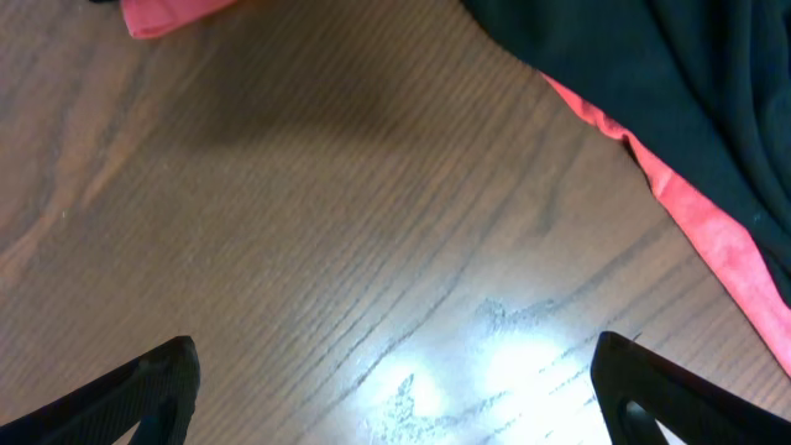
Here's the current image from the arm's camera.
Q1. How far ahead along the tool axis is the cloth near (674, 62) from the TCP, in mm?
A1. 123 mm

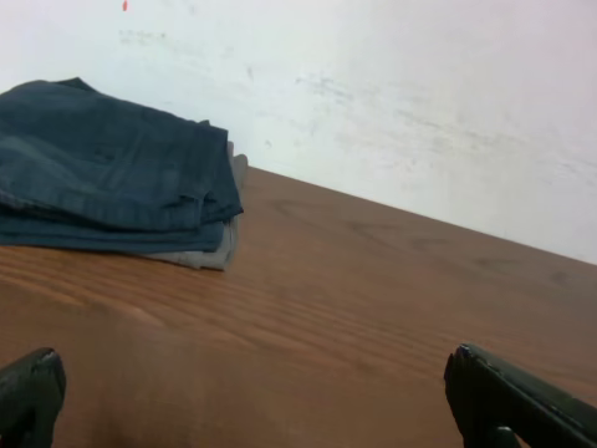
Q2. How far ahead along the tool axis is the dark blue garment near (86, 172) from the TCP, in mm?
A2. 292 mm

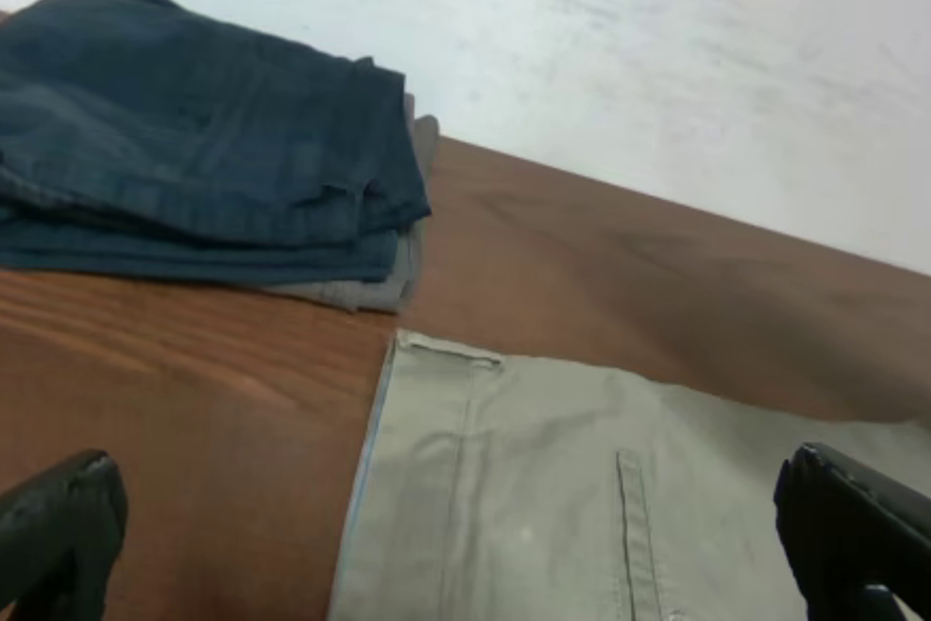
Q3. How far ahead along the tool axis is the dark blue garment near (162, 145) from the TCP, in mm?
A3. 294 mm

